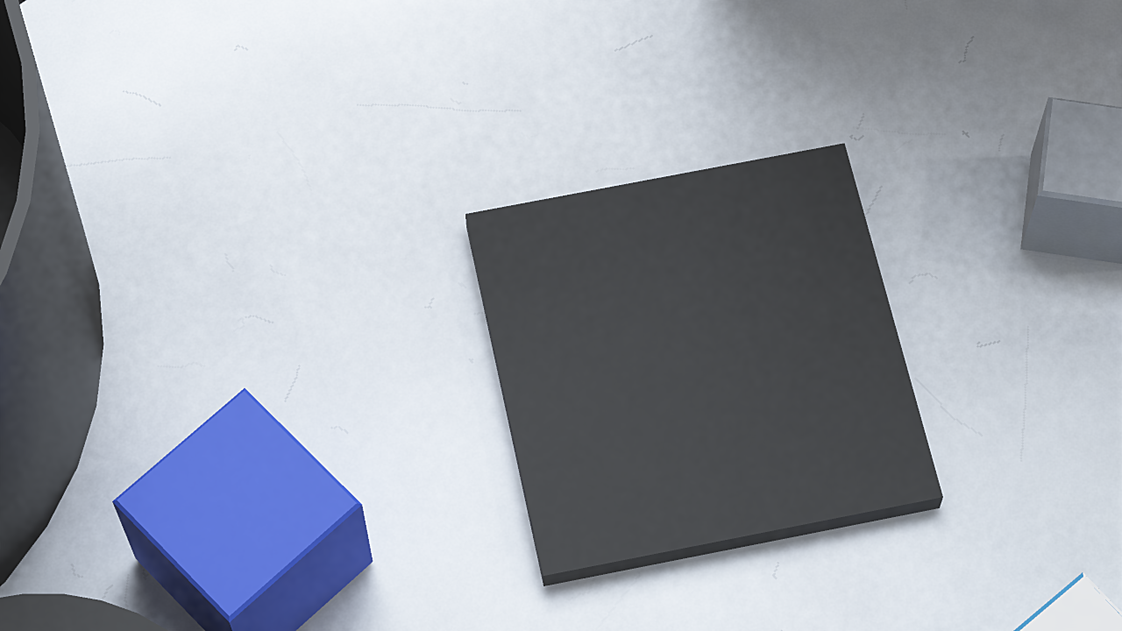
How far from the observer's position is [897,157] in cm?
76.1

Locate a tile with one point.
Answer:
[699, 364]

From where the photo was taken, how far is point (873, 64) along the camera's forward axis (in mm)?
773

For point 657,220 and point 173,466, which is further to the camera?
point 657,220

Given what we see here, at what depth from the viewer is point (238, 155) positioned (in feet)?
2.501

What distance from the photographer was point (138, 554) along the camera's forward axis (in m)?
0.707

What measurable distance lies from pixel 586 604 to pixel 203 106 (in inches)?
6.71

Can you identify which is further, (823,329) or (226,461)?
(823,329)

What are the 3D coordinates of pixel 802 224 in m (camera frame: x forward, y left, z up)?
(0.745, -0.062, 0.023)

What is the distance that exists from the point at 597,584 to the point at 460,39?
15.7 cm

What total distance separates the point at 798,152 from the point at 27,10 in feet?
0.687

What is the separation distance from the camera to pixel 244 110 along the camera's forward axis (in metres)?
0.768

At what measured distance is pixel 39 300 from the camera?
0.654 m

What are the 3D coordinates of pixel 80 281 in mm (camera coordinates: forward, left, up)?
(699, 115, 8)

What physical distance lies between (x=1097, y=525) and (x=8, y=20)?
0.947ft

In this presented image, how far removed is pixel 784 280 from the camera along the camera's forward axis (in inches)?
29.07

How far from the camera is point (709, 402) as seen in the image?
28.52 inches
